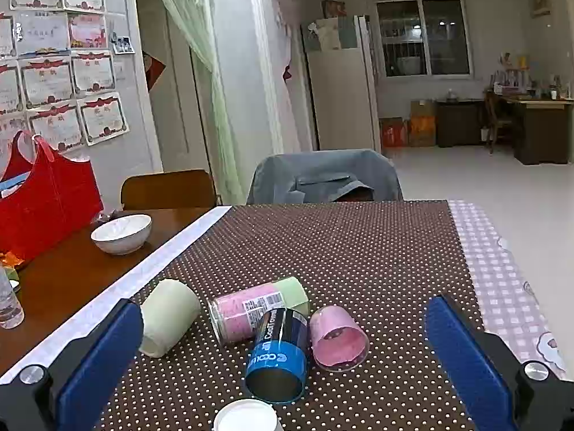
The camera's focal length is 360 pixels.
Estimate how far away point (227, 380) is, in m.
0.396
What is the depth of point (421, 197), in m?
2.922
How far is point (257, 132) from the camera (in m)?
2.622
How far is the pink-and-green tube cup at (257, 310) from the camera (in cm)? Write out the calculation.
True size ≈ 13.3 cm
Edge pixels: (212, 324), (307, 296)
Size in pixels = sqrt((307 - 212)^2 + (324 - 296)^2) = 99 px
Distance from the camera = focal length * true size / size in pixels = 360 * 13.3 / 99 = 48.4 cm
